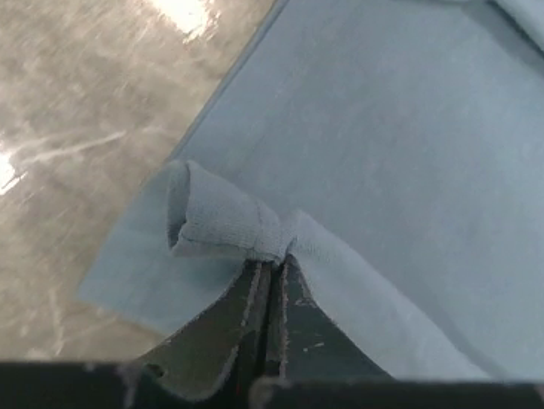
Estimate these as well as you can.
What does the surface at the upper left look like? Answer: mottled and shiny, with pale streaks
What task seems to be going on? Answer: picking up or folding fabric
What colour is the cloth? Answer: greyish blue
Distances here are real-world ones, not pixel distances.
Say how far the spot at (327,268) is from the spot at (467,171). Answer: ~7.8 cm
